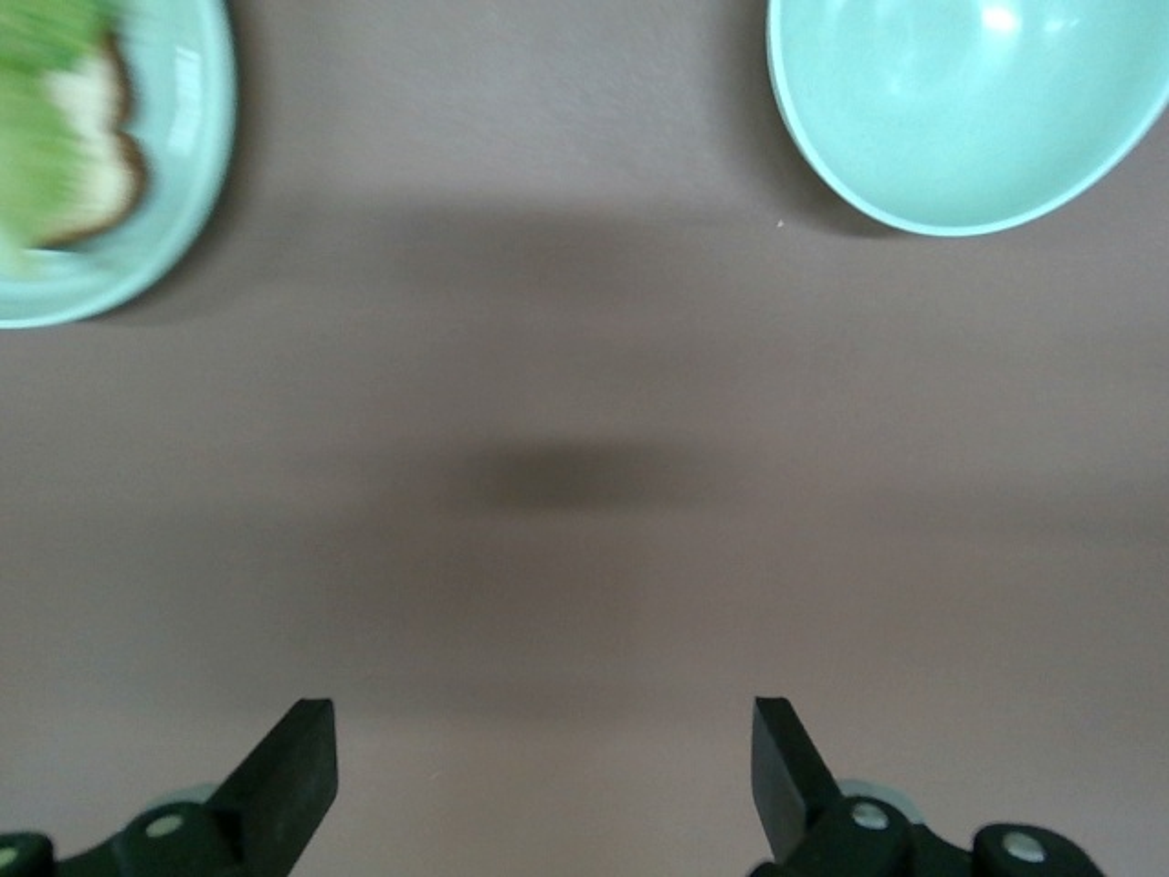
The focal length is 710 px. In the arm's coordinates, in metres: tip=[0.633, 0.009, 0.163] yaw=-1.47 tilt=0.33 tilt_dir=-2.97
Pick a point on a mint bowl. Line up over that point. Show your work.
Mint bowl: at (967, 110)
Spot straight below the gripper: (555, 442)
Gap right in the image ≈ 0.155 m
Gap up in the image ≈ 0.129 m
Image right, in the arm's axes = (cos(yaw), sin(yaw)) = (cos(-1.47), sin(-1.47)) = (0.101, -0.995)
Image up, in the arm's axes = (-sin(yaw), cos(yaw)) = (0.995, 0.101)
Move = gap right · image right + gap up · image up = 0.155 · (0.101, -0.995) + 0.129 · (0.995, 0.101) = (0.144, -0.141) m
Goal = tip + move = (0.633, 0.009) + (0.144, -0.141) = (0.777, -0.132) m
Distance to move = √(0.144² + (-0.141)²) = 0.202 m
Lined up to begin with (within 0.02 m)? 0.202 ≥ 0.02, so no
